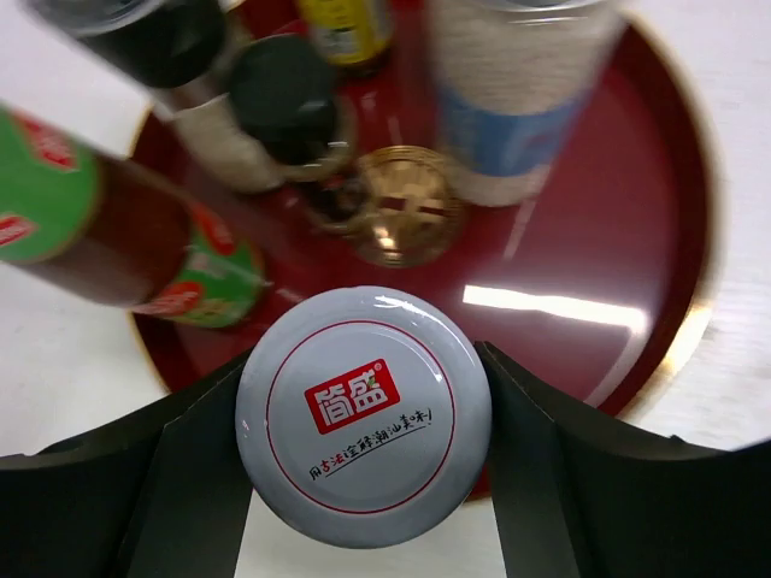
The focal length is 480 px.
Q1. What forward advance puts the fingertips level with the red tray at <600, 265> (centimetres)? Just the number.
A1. 8.3

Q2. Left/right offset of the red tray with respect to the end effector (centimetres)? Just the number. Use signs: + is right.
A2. 11.3

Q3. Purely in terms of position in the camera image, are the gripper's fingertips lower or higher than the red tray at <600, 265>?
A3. lower

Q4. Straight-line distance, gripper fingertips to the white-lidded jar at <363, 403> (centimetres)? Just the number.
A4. 4.5

